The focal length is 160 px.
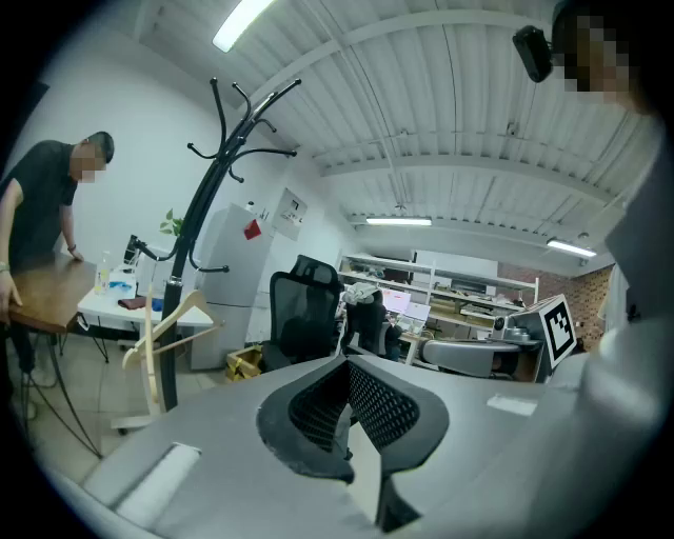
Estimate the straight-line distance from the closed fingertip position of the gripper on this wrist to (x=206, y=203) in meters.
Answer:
0.501

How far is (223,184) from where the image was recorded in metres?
1.320

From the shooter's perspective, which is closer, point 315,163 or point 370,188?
point 315,163

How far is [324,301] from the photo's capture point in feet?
3.477

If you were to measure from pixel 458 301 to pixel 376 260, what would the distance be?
1664mm

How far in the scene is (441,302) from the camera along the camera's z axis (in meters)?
2.382

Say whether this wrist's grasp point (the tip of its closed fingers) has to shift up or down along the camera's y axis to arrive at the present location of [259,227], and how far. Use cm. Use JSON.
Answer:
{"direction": "up", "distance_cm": 45.3}

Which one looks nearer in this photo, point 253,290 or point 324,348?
point 324,348

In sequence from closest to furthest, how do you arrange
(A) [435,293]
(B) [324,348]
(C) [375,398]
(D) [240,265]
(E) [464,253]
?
(C) [375,398] < (B) [324,348] < (D) [240,265] < (A) [435,293] < (E) [464,253]

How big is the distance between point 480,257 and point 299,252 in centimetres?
352.5

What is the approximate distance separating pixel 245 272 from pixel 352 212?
2858 mm

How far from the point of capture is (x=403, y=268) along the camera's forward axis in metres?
3.066

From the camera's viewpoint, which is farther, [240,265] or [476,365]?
[240,265]

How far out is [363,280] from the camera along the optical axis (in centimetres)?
332.7

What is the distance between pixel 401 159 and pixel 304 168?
4.337 ft

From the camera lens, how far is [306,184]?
2.096 m

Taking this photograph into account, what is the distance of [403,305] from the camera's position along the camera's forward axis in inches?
91.53

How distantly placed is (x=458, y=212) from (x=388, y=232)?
164.7 centimetres

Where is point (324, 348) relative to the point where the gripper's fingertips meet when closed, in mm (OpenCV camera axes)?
(-116, 465, 891)

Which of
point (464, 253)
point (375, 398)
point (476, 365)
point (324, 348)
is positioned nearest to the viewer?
point (375, 398)

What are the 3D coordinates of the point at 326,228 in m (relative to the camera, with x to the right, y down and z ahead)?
(-0.264, -0.818, 2.929)

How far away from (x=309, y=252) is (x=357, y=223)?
1.727 m

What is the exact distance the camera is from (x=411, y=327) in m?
1.747

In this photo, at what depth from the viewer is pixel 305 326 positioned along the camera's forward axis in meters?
0.933

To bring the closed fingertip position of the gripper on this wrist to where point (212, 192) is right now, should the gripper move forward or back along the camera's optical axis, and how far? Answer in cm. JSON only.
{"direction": "forward", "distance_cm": 23.2}

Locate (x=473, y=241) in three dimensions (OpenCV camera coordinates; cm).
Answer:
(276.8, -64.1, 272.5)

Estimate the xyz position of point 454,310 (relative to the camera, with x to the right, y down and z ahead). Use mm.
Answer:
(1870, 627, 2258)
